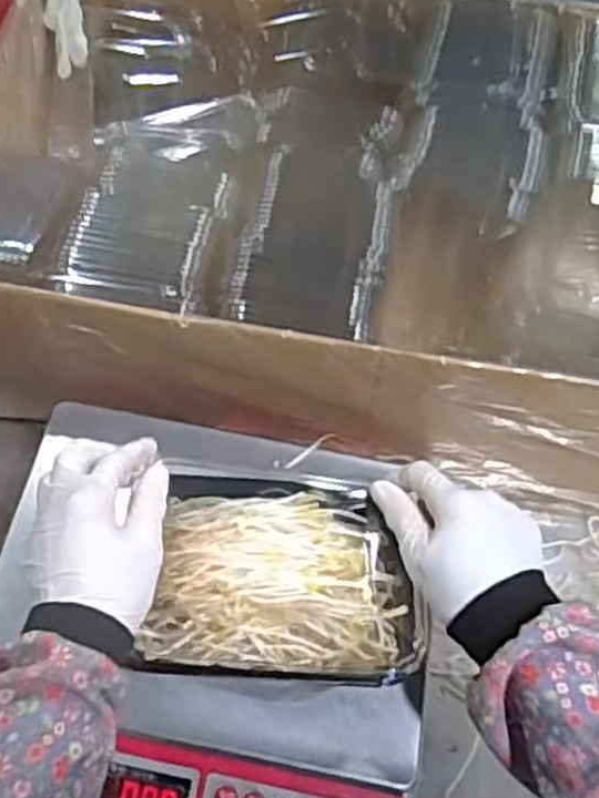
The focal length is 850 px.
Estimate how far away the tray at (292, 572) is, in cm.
52.0
